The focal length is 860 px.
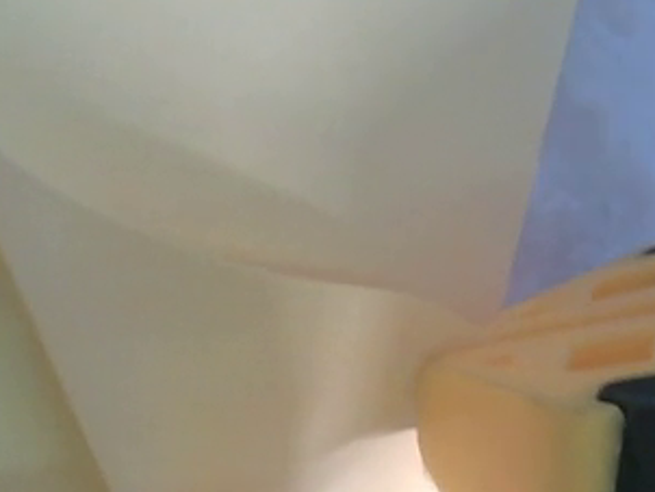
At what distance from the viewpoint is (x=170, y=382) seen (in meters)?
0.101

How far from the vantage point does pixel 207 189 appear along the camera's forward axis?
102 mm

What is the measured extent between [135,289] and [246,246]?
0.015 meters

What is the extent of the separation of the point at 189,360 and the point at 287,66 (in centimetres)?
3.8

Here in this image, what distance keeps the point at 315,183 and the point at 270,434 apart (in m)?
0.033

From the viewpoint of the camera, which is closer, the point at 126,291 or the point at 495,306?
the point at 126,291

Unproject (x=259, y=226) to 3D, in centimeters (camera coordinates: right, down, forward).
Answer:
(-0.8, -0.2, 10.7)

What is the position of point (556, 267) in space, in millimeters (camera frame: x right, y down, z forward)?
(39, 4, 144)

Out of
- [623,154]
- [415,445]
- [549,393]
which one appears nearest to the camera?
[549,393]

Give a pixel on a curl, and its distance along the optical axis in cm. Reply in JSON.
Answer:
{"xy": [226, 102], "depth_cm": 10.3}

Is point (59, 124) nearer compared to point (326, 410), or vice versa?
point (59, 124)

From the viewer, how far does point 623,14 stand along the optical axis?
14.8cm

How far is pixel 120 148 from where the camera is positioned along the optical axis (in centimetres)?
9.5

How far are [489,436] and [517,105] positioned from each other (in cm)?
6.0

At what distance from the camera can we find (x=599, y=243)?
152mm

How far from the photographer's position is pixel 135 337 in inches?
3.86

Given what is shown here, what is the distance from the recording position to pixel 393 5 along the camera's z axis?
11.6cm

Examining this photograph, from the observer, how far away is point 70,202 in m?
0.092
